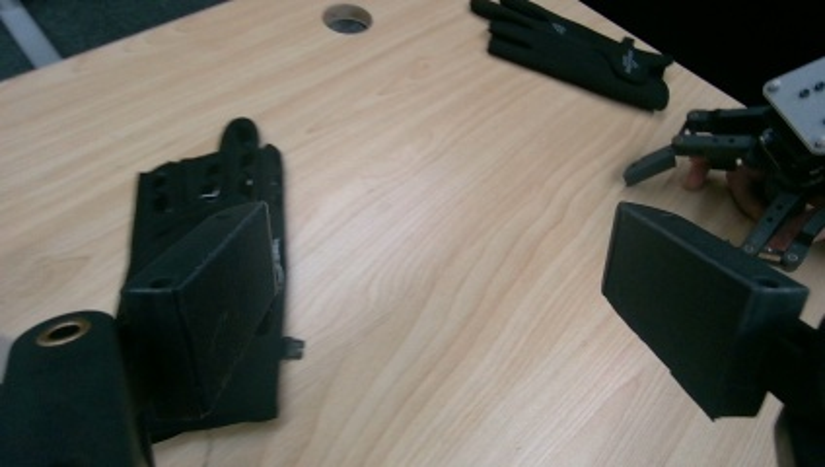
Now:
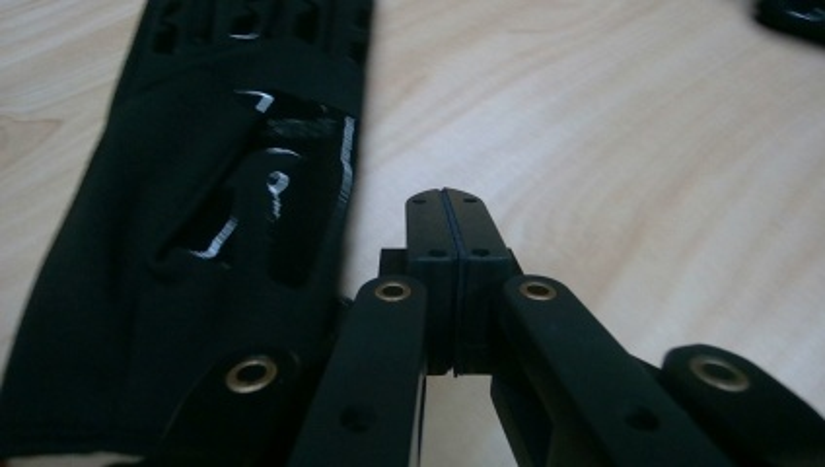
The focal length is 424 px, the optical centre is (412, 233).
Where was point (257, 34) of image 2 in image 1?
[217, 193]
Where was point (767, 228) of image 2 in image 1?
[493, 272]
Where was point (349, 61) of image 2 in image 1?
[273, 206]
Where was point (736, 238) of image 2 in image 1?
[479, 278]
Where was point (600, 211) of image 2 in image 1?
[415, 273]
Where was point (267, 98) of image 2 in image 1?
hidden
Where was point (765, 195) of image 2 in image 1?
[492, 255]
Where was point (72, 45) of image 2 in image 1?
[84, 206]
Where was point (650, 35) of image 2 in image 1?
[437, 175]
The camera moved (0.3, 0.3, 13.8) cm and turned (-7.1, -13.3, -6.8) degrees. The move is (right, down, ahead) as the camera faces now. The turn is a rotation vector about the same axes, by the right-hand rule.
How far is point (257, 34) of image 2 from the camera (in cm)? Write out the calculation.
In image 1: (217, 193)
Lens distortion: small
With the camera's turn undone = (217, 193) rotated by (7.1, 13.3, 6.8) degrees = (332, 128)
Parallax in y = 128 - 34 = 94 px
Pixels from centre = 128 - 233 = -105 px
Depth = (focal length * move down - pixels from centre * move ahead) / parallax = (424 * 0.3 - (-105) * 13.8) / 94 = (127.2 - (-1449)) / 94 = 1576.2 / 94 = 16.8 cm
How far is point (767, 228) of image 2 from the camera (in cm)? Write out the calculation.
In image 1: (493, 272)
Lens distortion: small
With the camera's turn undone = (493, 272) rotated by (7.1, 13.3, 6.8) degrees = (598, 236)
Parallax in x = 598 - 767 = -169 px
Pixels from centre = 598 - 412 = 186 px
Depth = (focal length * move right - pixels from centre * move ahead) / parallax = (424 * 0.3 - 186 * 13.8) / (-169) = (127.2 - 2566.8) / (-169) = -2439.6 / (-169) = 14.4 cm
